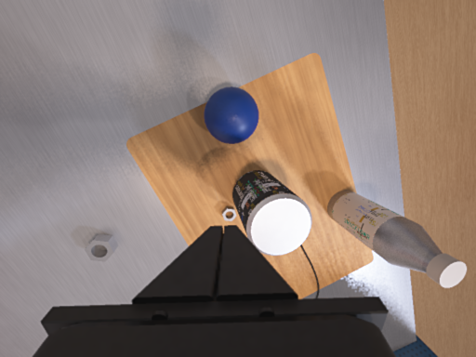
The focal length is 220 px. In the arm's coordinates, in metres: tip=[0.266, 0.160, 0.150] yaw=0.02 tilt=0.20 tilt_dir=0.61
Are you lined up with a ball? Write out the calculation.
Ball: at (231, 115)
Spot straight below the gripper: (209, 164)
Offset right in the picture ≈ 0.025 m
Offset up in the picture ≈ 0.067 m
Picture right, in the arm's axes = (cos(yaw), sin(yaw)) = (cos(0.02), sin(0.02)) = (1.000, 0.020)
Picture up, in the arm's axes = (-sin(yaw), cos(yaw)) = (-0.020, 1.000)
Move = offset right · picture right + offset up · picture up = 0.025 · (1.000, 0.020) + 0.067 · (-0.020, 1.000) = (0.024, 0.068) m
New position = tip + move = (0.266, 0.160) + (0.024, 0.068) = (0.290, 0.228) m
Length of the move = √(0.024² + 0.068²) = 0.072 m
Lined up (within 0.02 m)? 0.072 ≥ 0.02, so no
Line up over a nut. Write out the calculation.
Nut: at (231, 216)
Spot straight below the gripper: (209, 164)
Offset right in the picture ≈ 0.028 m
Offset up in the picture ≈ -0.083 m
Picture right, in the arm's axes = (cos(yaw), sin(yaw)) = (cos(0.02), sin(0.02)) = (1.000, 0.020)
Picture up, in the arm's axes = (-sin(yaw), cos(yaw)) = (-0.020, 1.000)
Move = offset right · picture right + offset up · picture up = 0.028 · (1.000, 0.020) + (-0.083) · (-0.020, 1.000) = (0.030, -0.082) m
New position = tip + move = (0.266, 0.160) + (0.030, -0.082) = (0.296, 0.078) m
Length of the move = √(0.030² + (-0.082)²) = 0.087 m
Already lined up (within 0.02 m)? 0.087 ≥ 0.02, so no
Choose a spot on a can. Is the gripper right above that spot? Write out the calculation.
Can: at (271, 213)
Spot straight below the gripper: (209, 164)
Offset right in the picture ≈ 0.056 m
Offset up in the picture ≈ -0.031 m
Picture right, in the arm's axes = (cos(yaw), sin(yaw)) = (cos(0.02), sin(0.02)) = (1.000, 0.020)
Picture up, in the arm's axes = (-sin(yaw), cos(yaw)) = (-0.020, 1.000)
Move = offset right · picture right + offset up · picture up = 0.056 · (1.000, 0.020) + (-0.031) · (-0.020, 1.000) = (0.057, -0.030) m
New position = tip + move = (0.266, 0.160) + (0.057, -0.030) = (0.323, 0.130) m
Length of the move = √(0.057² + (-0.030)²) = 0.064 m
Lined up (within 0.02 m)? 0.064 ≥ 0.02, so no
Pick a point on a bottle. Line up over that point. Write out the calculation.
Bottle: at (394, 237)
Spot straight below the gripper: (209, 164)
Offset right in the picture ≈ 0.199 m
Offset up in the picture ≈ -0.073 m
Picture right, in the arm's axes = (cos(yaw), sin(yaw)) = (cos(0.02), sin(0.02)) = (1.000, 0.020)
Picture up, in the arm's axes = (-sin(yaw), cos(yaw)) = (-0.020, 1.000)
Move = offset right · picture right + offset up · picture up = 0.199 · (1.000, 0.020) + (-0.073) · (-0.020, 1.000) = (0.200, -0.069) m
New position = tip + move = (0.266, 0.160) + (0.200, -0.069) = (0.466, 0.091) m
Length of the move = √(0.200² + (-0.069)²) = 0.212 m
Already lined up (within 0.02 m)? 0.212 ≥ 0.02, so no
